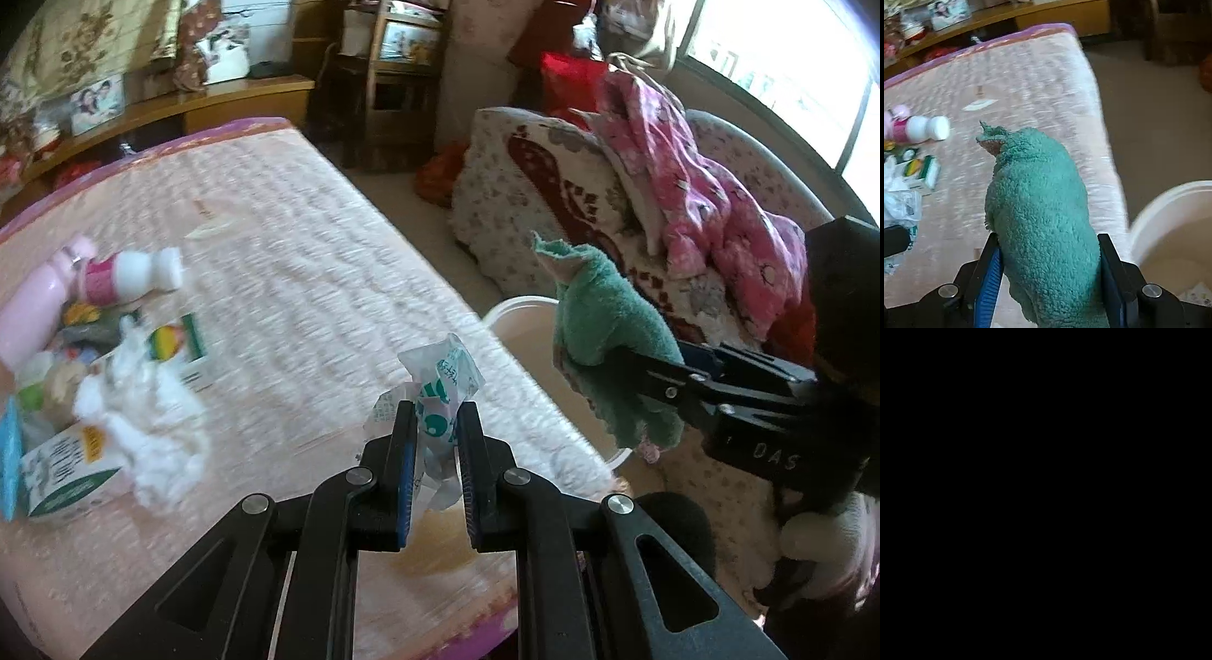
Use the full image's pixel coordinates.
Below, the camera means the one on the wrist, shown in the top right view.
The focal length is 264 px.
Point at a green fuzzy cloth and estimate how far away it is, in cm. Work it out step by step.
Pixel: (1042, 213)
Endpoints: (1003, 260), (1096, 235)
Size in the image = √((1096 - 1003)² + (260 - 235)²) = 96 px
True size ≈ 4.0 cm
Depth = focal length · true size / size in the image = 264 · 4.0 / 96 = 11.0 cm
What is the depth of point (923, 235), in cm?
28.8
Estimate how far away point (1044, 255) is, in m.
0.094
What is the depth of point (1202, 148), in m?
0.835
